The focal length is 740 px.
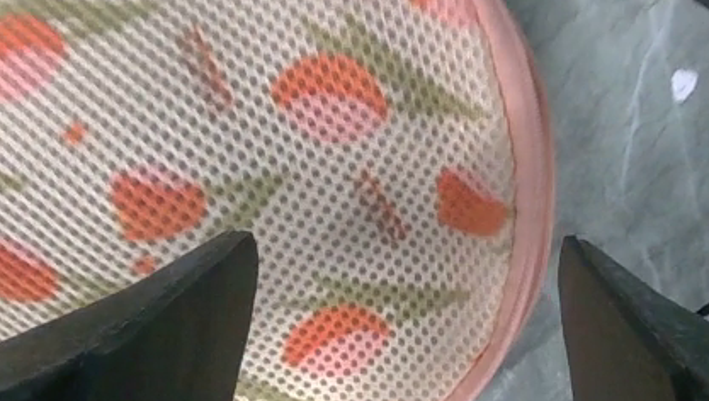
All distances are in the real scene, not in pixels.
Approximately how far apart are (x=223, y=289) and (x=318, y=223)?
0.205ft

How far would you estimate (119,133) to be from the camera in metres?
0.186

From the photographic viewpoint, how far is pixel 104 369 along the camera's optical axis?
0.281ft

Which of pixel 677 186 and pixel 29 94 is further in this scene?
pixel 677 186

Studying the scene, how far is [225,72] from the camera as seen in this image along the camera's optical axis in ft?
0.604

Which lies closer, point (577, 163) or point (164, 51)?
point (164, 51)

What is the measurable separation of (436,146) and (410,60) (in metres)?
0.022

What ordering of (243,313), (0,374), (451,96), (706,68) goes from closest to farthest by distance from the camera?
1. (0,374)
2. (243,313)
3. (451,96)
4. (706,68)

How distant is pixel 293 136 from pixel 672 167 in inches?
5.44

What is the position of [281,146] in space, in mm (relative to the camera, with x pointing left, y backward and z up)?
(18, -185, 13)

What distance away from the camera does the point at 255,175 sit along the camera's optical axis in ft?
0.610

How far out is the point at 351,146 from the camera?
183 millimetres

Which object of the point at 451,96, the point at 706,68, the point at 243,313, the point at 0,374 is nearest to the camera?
the point at 0,374

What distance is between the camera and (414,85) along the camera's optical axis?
0.582 ft

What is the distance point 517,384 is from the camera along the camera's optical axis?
0.265m

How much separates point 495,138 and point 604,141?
2.92 inches

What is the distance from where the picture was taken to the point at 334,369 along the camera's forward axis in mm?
206

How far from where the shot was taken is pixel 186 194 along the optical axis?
0.186m

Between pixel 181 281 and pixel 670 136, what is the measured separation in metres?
0.188

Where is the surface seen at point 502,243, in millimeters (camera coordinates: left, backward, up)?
(-39, -191, -11)

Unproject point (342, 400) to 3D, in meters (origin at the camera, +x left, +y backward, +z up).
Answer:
(0.003, -0.208, -0.055)

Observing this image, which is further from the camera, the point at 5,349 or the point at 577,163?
the point at 577,163
